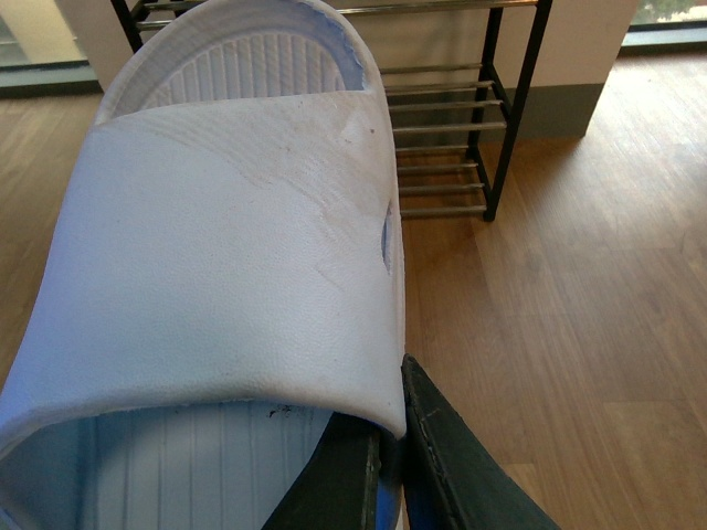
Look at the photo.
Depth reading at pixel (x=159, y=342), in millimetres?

Somewhere near 68mm.

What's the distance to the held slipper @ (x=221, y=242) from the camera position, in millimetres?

About 76mm.

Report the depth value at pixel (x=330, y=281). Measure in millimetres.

76mm from the camera.

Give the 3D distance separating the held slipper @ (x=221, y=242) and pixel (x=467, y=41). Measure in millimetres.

About 786mm apart.

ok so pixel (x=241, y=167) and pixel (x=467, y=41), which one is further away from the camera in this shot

Pixel (x=467, y=41), I'd say.

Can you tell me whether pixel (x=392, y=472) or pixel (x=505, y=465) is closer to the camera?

Pixel (x=392, y=472) is in front.

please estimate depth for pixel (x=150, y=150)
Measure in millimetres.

Roughly 88mm.

